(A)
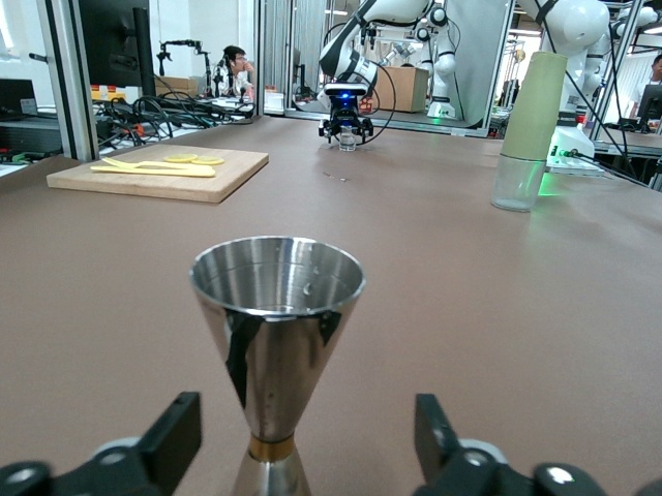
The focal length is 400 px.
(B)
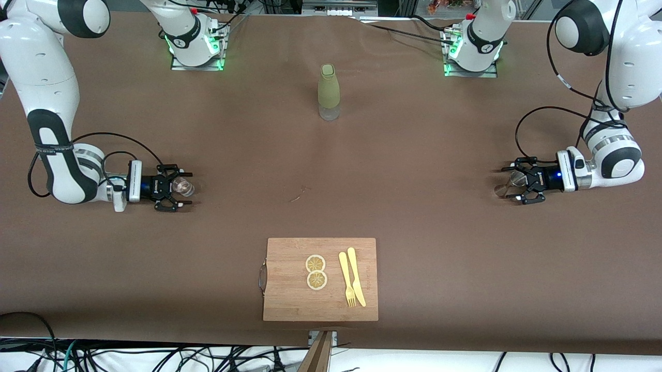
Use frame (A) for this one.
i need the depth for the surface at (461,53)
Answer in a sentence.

Relative to the camera, the surface at (461,53) sits at a depth of 2.923 m.

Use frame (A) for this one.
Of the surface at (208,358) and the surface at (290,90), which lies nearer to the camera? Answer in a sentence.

Of the surface at (208,358) and the surface at (290,90), the one in front from the camera's view is the surface at (208,358).

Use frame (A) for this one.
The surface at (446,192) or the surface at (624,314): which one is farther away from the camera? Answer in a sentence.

As for the surface at (446,192) and the surface at (624,314), the farther away is the surface at (446,192).

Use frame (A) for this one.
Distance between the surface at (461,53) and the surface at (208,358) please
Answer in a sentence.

The 3D distance between the surface at (461,53) and the surface at (208,358) comes to 3.245 m.

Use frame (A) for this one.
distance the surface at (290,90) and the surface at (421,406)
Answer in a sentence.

The distance from the surface at (290,90) to the surface at (421,406) is 2.450 m.

